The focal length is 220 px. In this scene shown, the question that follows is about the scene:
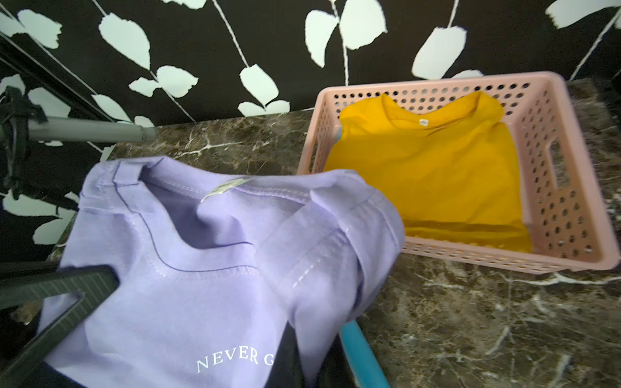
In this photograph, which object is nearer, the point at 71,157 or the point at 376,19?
the point at 376,19

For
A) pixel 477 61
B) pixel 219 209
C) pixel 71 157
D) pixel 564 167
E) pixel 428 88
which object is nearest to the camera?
pixel 219 209

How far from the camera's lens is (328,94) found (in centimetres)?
39.7

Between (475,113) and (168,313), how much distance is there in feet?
1.46

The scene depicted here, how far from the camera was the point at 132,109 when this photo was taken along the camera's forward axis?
0.62 meters

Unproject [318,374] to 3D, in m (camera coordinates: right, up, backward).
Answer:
(0.004, -0.052, -0.069)

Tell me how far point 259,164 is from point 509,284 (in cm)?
44.8

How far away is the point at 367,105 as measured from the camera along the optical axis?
1.265ft

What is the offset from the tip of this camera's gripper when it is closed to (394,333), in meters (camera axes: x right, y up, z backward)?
(0.114, -0.115, -0.191)

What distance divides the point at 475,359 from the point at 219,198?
33.2 centimetres

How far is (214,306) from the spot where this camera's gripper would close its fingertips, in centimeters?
6.3

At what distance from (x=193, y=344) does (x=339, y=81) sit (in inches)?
18.71

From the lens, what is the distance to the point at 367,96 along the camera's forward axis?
0.39 metres

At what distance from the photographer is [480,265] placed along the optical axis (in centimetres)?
29.4

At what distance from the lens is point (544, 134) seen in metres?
0.29

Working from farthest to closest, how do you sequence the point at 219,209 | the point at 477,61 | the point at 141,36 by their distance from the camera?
the point at 141,36 > the point at 477,61 > the point at 219,209

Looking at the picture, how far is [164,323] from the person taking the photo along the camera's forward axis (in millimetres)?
131

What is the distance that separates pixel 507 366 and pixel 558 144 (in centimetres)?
26.0

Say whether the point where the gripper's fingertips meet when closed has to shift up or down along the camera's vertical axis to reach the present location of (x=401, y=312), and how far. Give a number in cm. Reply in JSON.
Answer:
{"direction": "down", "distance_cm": 9.2}

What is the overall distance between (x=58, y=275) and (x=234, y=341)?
0.346 feet

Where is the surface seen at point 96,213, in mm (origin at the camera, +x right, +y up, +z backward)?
(-137, -8, -140)

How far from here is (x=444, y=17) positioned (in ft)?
1.11

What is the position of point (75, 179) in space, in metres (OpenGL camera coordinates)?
(-0.655, 0.052, -0.612)

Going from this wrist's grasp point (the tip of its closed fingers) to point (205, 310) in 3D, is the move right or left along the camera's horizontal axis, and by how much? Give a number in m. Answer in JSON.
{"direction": "left", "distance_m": 0.060}

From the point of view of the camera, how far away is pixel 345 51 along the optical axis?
406mm

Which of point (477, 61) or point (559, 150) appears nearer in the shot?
point (559, 150)

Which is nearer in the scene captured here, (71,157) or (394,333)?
(394,333)
